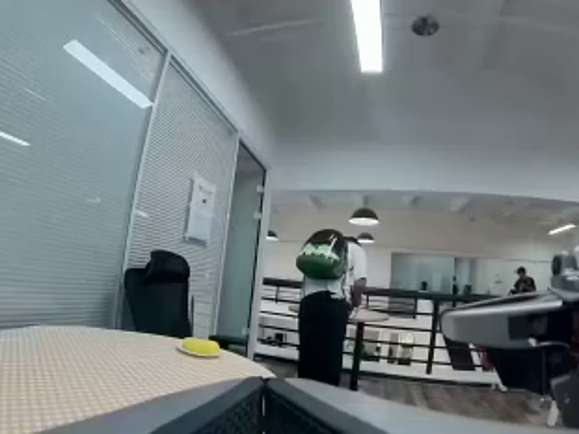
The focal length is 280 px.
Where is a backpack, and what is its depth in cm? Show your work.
Position in the image: (321, 259)
Edge pixels: (298, 255), (347, 255)
Size in pixels = 347 − 298 = 49 px
Actual size ≈ 34.1 cm
Distance from the camera = focal length × actual size ÷ size in pixels = 280 × 34.1 ÷ 49 = 194.9 cm
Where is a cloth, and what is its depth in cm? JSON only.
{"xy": [321, 311], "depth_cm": 191.2}
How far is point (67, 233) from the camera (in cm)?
111.6
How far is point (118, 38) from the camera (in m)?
1.225
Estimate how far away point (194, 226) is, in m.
2.035
